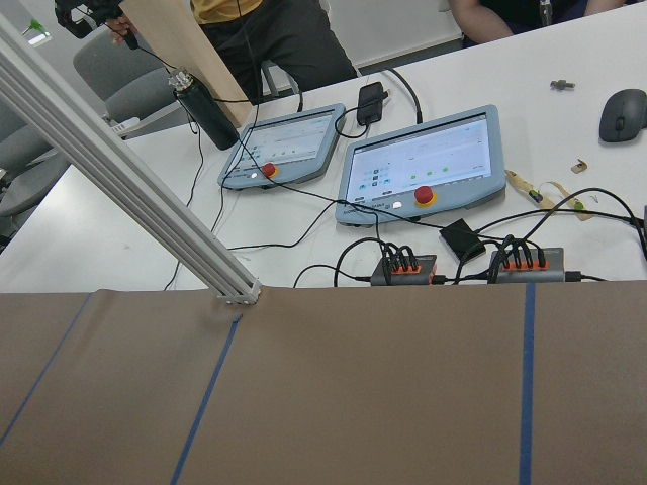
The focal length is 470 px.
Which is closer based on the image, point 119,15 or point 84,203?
point 119,15

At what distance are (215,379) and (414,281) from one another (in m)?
0.312

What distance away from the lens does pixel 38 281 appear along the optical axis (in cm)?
126.9

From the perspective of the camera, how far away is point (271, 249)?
0.921 meters

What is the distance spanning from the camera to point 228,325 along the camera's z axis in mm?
691

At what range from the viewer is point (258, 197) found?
1.052m

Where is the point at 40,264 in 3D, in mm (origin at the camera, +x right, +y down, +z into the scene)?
(-804, 66, 1323)

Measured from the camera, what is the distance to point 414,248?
0.760m

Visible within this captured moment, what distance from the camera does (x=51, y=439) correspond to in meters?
0.713

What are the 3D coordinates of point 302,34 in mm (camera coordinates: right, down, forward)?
(-66, -626, 1417)

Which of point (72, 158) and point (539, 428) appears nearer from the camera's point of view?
point (539, 428)

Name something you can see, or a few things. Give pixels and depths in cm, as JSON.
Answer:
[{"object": "aluminium post", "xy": [152, 201], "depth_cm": 53.9}]

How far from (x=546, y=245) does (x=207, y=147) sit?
95.3 cm

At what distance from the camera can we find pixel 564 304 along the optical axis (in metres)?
0.492

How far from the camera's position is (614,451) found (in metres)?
0.396

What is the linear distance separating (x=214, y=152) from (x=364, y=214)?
62.3 cm

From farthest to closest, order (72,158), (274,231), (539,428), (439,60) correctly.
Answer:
1. (439,60)
2. (274,231)
3. (72,158)
4. (539,428)

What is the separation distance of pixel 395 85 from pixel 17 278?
116.9cm
